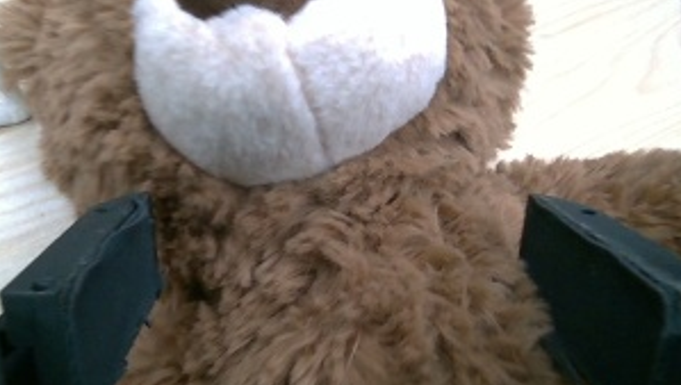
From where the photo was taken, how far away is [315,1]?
10.4 cm

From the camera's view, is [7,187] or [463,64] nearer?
[463,64]

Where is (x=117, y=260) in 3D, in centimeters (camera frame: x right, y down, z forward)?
(-3.6, 1.1, 7.6)

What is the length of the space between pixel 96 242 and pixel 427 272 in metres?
0.07

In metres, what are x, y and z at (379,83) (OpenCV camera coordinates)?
(0.008, -0.024, 0.111)

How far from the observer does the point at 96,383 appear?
0.07 m

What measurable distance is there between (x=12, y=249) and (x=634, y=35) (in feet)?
1.15

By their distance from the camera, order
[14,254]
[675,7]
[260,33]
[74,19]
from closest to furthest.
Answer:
1. [260,33]
2. [74,19]
3. [14,254]
4. [675,7]

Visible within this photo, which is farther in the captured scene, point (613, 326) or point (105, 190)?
point (105, 190)

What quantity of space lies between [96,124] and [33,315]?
7.2 cm

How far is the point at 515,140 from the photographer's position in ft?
0.83

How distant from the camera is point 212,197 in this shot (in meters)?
0.12

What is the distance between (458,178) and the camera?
4.98 inches

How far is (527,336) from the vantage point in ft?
0.31

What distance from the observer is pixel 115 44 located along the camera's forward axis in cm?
11.9

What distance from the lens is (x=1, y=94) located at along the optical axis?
0.17 m

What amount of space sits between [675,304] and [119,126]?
0.381 ft

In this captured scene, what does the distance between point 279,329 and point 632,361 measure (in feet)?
0.22

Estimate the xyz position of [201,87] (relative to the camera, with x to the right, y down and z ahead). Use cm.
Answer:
(-3.1, -2.3, 10.7)

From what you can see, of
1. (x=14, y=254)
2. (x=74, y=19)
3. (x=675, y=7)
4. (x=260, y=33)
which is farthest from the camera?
(x=675, y=7)

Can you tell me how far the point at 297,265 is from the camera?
0.12 metres
